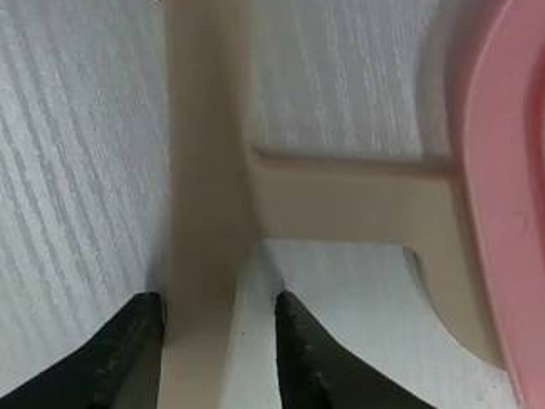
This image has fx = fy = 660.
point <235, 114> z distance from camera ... 5 inches
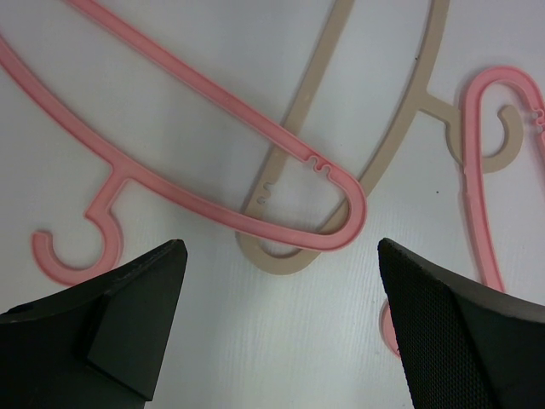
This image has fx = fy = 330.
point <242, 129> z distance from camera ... 12 inches
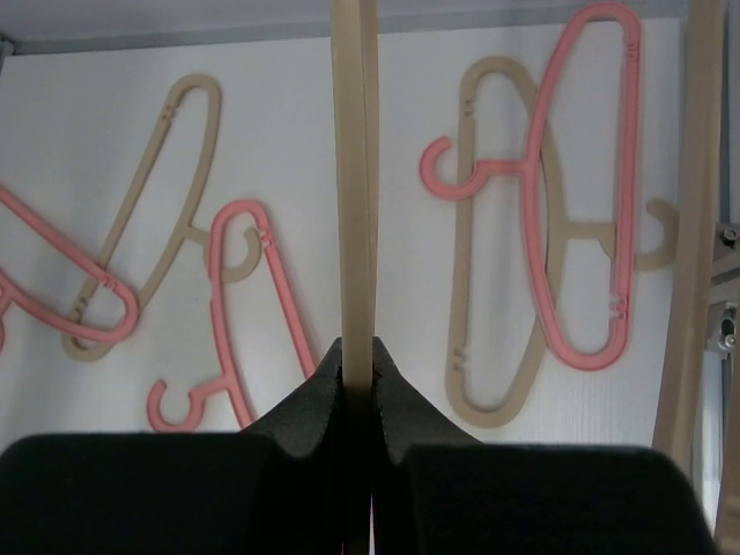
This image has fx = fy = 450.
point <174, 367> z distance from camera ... 22 inches
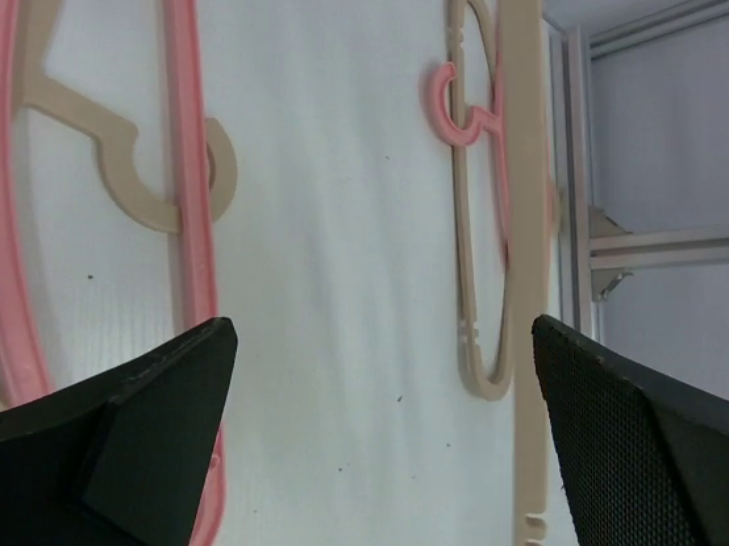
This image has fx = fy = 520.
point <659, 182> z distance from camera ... 28 inches
